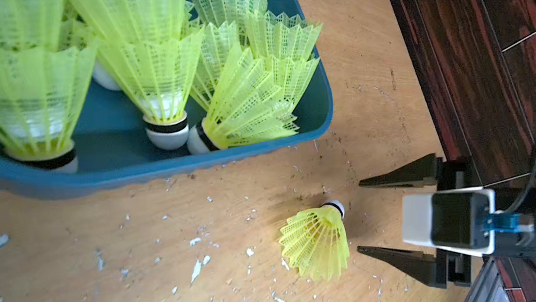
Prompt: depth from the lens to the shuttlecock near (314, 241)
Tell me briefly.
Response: The shuttlecock near (314, 241) appears at a camera distance of 11.7in.

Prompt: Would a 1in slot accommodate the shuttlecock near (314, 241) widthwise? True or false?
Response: False.

